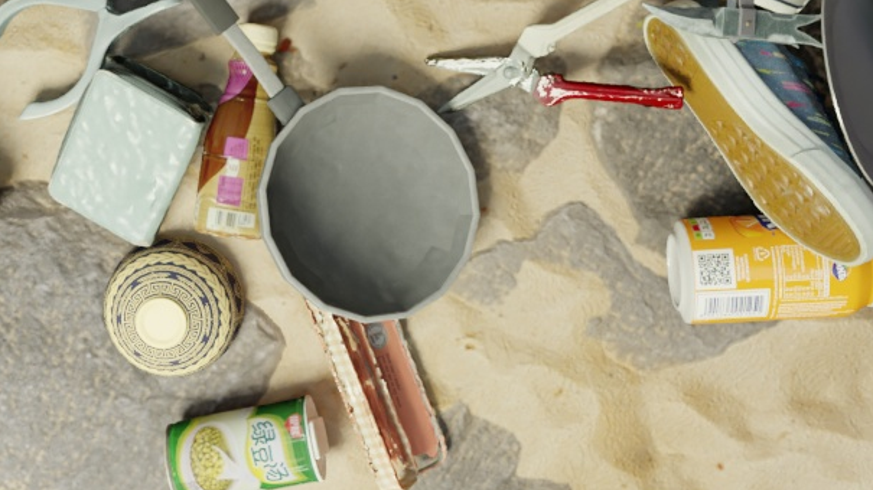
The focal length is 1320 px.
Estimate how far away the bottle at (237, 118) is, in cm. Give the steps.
Endpoints: (259, 24), (223, 237)
Real size ≈ 16.9 cm
Size in pixels = √((259 - 223)² + (237 - 24)²) = 216 px
Depth = focal length × real size / size in pixels = 1320 × 16.9 / 216 = 103.3 cm
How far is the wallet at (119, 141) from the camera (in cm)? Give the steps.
Endpoints: (161, 74), (91, 221)
Real size ≈ 12.8 cm
Size in pixels = √((161 - 91)² + (221 - 74)²) = 163 px
Depth = focal length × real size / size in pixels = 1320 × 12.8 / 163 = 103.7 cm
